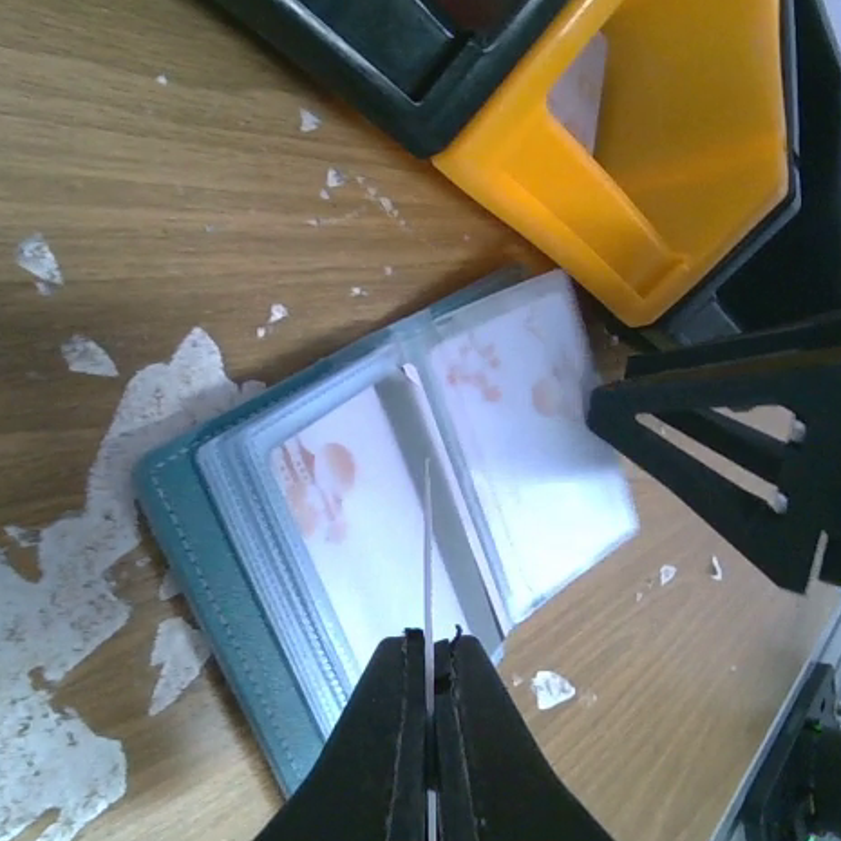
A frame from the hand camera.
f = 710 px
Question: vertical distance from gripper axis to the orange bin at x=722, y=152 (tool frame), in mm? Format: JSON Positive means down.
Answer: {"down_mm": -52}

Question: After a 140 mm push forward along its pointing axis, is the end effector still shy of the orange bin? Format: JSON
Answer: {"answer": true}

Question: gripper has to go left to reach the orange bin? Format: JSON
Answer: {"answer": false}

